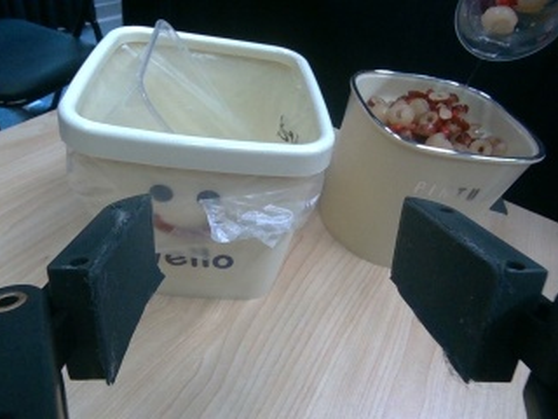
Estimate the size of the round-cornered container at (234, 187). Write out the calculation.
Physical span ≈ 20.7 cm
Edges: (172, 294), (208, 37)
Span in pixels = √((208 − 172)² + (294 − 37)²) = 260 px
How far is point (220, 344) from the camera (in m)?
0.270
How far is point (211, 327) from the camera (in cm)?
28.0
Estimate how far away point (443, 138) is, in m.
0.291
